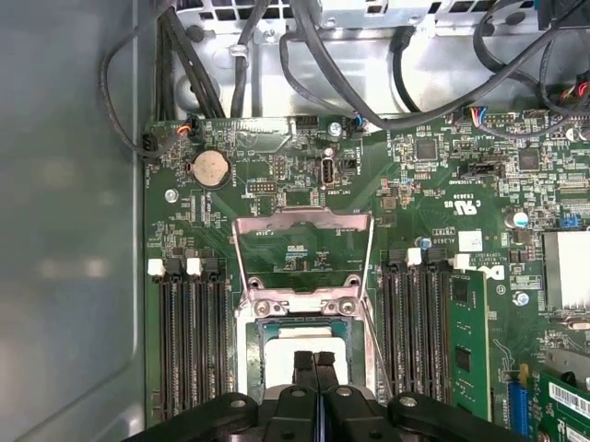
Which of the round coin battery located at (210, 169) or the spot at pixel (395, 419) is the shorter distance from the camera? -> The spot at pixel (395, 419).
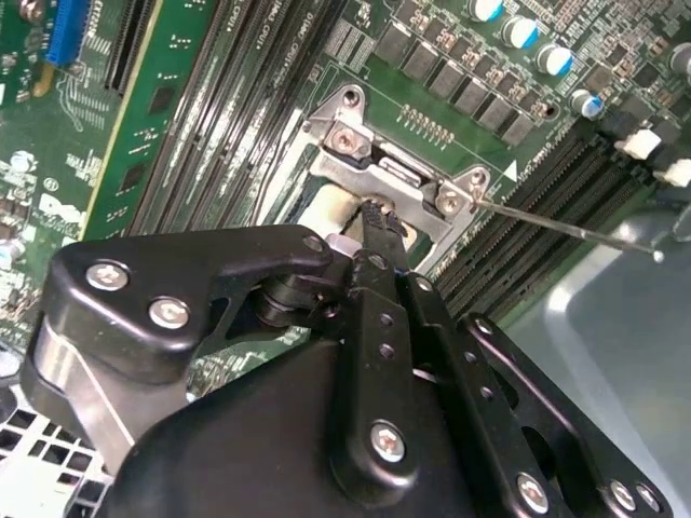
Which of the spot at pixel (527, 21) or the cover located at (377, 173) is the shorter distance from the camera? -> The spot at pixel (527, 21).
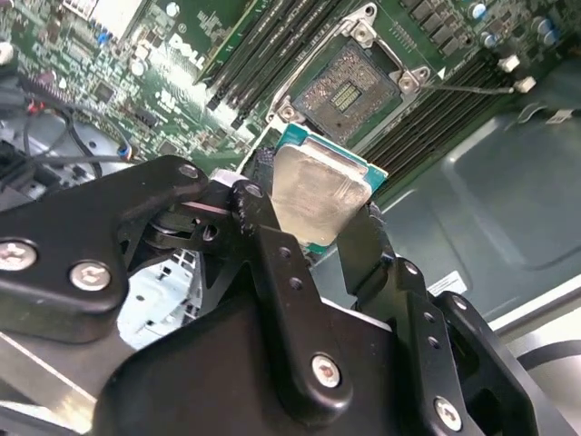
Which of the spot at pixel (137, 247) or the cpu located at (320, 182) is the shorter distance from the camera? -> The spot at pixel (137, 247).
